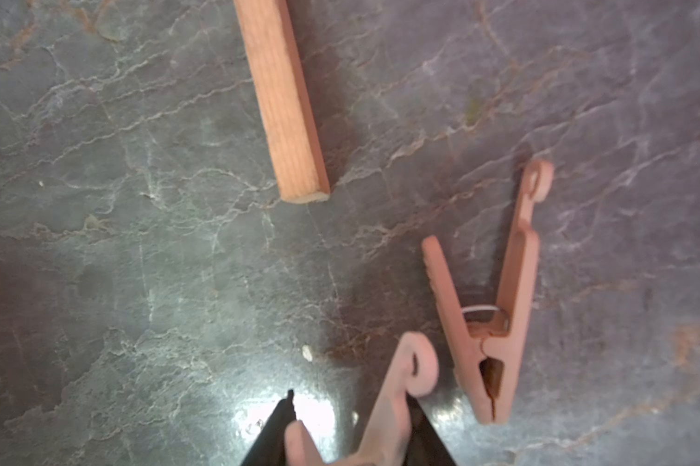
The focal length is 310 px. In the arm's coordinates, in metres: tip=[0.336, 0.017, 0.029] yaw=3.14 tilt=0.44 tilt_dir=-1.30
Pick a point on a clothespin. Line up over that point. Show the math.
Clothespin: pixel (486, 346)
Going straight down, the gripper lands at: (352, 386)
Gap right in the picture ≈ 0.043 m
Gap up in the picture ≈ 0.021 m
Picture right, in the arm's axes = (cos(yaw), sin(yaw)) = (cos(3.14), sin(3.14)) = (-1.000, 0.002)
Picture up, in the arm's axes = (-sin(yaw), cos(yaw)) = (-0.002, -1.000)
Move = gap right · picture right + gap up · picture up = 0.043 · (-1.000, 0.002) + 0.021 · (-0.002, -1.000) = (-0.043, -0.021) m
New position = tip + move = (0.336, 0.017) + (-0.043, -0.021) = (0.293, -0.004) m
Distance to move = √((-0.043)² + (-0.021)²) = 0.048 m
Already lined up (within 0.02 m)? 0.048 ≥ 0.02, so no
